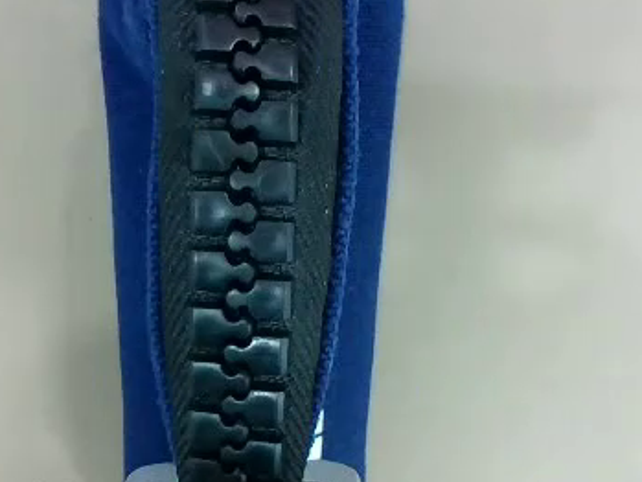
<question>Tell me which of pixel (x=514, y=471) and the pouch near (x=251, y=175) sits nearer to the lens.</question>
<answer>pouch near (x=251, y=175)</answer>
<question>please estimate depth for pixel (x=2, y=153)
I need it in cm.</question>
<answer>17.3</answer>
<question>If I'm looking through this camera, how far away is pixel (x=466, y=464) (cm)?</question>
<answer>21.4</answer>
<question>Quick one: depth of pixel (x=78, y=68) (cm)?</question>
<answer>16.8</answer>
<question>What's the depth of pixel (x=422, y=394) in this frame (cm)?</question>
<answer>20.4</answer>
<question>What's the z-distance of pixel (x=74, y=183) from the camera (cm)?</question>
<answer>17.7</answer>
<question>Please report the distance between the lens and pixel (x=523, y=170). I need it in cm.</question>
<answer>18.5</answer>
